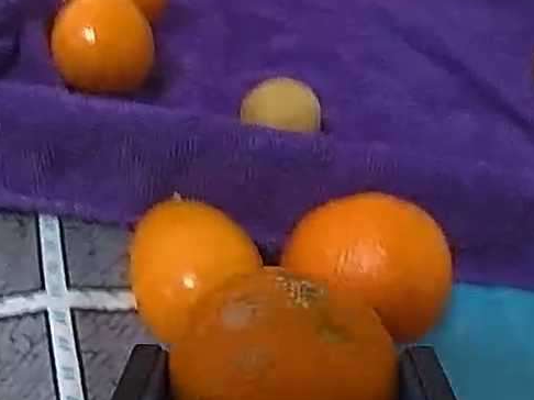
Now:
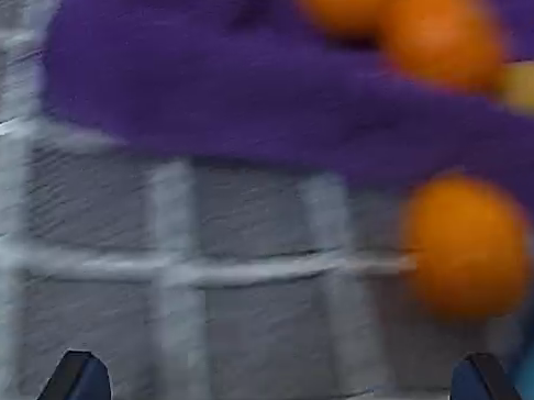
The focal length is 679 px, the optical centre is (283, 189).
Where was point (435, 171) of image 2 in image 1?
[158, 200]
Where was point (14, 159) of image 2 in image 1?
out of view
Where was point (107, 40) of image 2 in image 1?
out of view
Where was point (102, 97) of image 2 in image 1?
out of view
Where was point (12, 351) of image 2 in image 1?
out of view
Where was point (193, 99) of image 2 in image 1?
out of view
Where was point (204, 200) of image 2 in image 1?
out of view
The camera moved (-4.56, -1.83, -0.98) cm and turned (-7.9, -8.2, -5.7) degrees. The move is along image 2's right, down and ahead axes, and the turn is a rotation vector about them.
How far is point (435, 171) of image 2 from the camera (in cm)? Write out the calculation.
Same point in image 1: (158, 200)
Lens distortion: small
Corrected for the turn = (158, 200) rotated by (7.9, 8.2, 5.7) degrees = (260, 99)
Parallax in x = 260 − 435 = -175 px
Pixels from centre = 260 − 283 = -23 px
Depth = (focal length × move right − pixels from centre × move ahead) ÷ parallax = (679 × (-4.56) − (-23) × (-0.98)) ÷ (-175) = (-3096.24 − 22.54) ÷ (-175) = -3118.78 ÷ (-175) = 17.8 cm
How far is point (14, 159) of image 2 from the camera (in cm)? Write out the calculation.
Same point in image 1: out of view, so can't triangulate
Estimated depth ≈ 16.6 cm
